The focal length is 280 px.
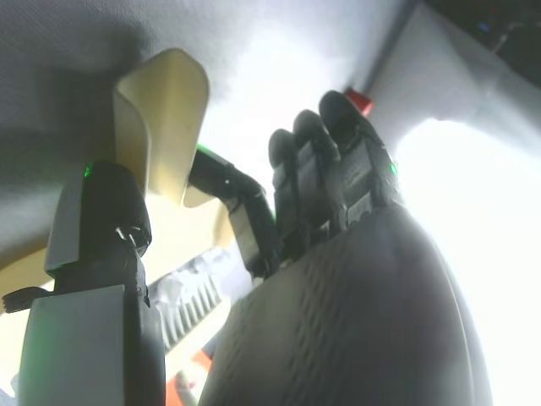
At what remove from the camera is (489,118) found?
31.6 cm

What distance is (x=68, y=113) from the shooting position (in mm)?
104

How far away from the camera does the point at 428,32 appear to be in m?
0.325

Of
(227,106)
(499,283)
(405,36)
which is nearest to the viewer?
(227,106)

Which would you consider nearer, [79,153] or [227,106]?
[79,153]

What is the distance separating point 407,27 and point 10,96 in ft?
1.274

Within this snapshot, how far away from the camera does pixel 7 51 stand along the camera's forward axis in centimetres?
7.8

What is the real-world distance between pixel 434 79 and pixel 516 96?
0.092 metres

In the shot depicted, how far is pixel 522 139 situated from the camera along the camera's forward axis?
309 millimetres

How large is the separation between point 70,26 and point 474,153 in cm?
39.5

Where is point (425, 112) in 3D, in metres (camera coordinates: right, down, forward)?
(0.172, -0.131, 0.352)

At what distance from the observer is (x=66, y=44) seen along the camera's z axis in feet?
0.292

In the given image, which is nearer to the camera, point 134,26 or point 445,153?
point 134,26

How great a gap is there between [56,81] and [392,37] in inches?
13.69

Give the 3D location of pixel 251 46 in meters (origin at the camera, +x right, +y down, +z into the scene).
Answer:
(-0.022, -0.096, 0.158)

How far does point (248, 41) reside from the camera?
0.503ft

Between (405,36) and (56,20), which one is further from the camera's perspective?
(405,36)

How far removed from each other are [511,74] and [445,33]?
9.6 centimetres

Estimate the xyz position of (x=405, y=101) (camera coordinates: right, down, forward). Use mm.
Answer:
(150, -149, 360)

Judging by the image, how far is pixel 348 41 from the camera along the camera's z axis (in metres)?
0.247

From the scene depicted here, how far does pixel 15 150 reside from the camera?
9.7cm

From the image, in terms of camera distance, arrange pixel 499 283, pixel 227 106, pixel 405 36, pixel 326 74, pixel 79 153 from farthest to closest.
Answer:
pixel 499 283
pixel 405 36
pixel 326 74
pixel 227 106
pixel 79 153

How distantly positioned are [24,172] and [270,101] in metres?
0.152
